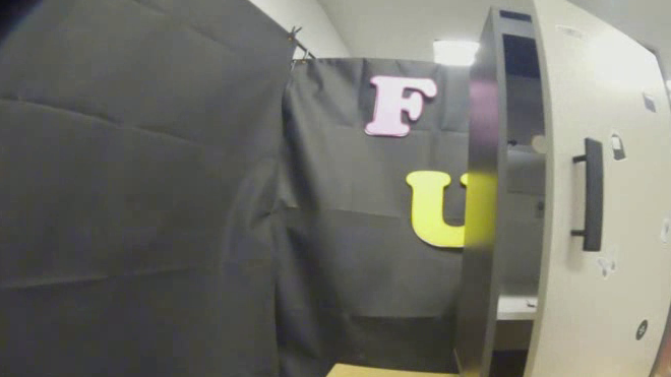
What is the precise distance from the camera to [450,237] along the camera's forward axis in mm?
1106

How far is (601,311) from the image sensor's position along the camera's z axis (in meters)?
0.307

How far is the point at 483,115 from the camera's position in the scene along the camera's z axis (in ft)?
2.000

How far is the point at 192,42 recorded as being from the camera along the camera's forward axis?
84.3 cm

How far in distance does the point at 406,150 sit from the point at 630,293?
40.77 inches

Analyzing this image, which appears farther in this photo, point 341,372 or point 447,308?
point 447,308

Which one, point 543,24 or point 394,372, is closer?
point 543,24

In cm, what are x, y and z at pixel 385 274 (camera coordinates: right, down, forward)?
(17.0, 34.0, 108.1)

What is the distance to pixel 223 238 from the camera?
96.8 cm

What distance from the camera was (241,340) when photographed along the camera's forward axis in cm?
90.8

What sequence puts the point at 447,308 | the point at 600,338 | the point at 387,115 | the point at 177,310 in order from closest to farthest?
the point at 600,338, the point at 177,310, the point at 447,308, the point at 387,115

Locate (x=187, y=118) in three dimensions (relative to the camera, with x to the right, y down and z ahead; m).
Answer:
(-0.442, -0.243, 0.871)

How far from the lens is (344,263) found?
111.9 cm

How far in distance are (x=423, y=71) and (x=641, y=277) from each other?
1.371m

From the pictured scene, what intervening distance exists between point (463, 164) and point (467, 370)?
0.930 metres

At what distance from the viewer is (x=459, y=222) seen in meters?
1.141

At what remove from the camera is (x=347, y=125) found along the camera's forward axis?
1.334m

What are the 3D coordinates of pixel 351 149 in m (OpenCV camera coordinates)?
(0.058, -0.175, 1.293)

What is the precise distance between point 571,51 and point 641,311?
49.9cm

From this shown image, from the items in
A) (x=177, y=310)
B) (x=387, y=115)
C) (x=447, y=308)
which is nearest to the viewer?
(x=177, y=310)

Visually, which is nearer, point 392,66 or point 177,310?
point 177,310

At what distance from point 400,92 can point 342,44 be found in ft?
7.847

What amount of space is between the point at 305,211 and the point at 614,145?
3.331 ft
